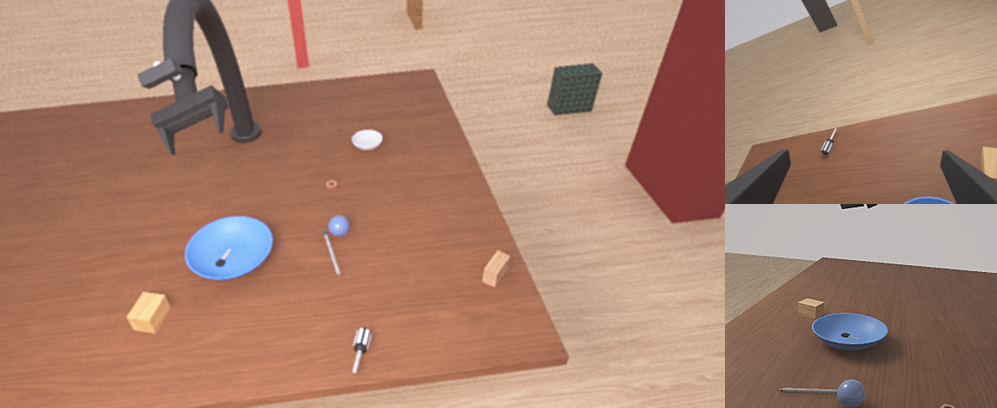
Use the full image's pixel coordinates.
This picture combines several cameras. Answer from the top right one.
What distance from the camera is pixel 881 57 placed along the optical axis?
1988 millimetres

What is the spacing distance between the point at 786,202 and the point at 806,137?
0.21 m

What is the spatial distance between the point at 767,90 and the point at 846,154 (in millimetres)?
2377

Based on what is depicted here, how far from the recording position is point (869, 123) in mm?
570

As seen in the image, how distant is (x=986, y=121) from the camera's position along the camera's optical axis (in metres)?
0.43

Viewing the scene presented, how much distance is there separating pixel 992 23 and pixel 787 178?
2.15 meters

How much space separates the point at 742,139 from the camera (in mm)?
1938

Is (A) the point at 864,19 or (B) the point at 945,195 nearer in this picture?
(B) the point at 945,195

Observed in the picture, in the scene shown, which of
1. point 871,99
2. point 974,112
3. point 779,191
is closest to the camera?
point 974,112

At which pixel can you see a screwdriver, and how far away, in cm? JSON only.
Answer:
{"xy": [828, 144], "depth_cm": 54.7}

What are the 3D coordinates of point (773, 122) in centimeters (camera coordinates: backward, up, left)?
(-194.4, -22.0, 95.7)

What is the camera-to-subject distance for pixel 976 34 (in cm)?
166.3

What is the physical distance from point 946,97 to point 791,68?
88.37 inches

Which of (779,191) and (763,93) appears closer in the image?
(779,191)

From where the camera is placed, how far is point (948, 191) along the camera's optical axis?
36.9 cm

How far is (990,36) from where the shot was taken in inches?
61.89

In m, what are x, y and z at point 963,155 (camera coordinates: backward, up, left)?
(-0.404, -0.124, -0.241)

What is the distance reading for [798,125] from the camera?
174.4cm
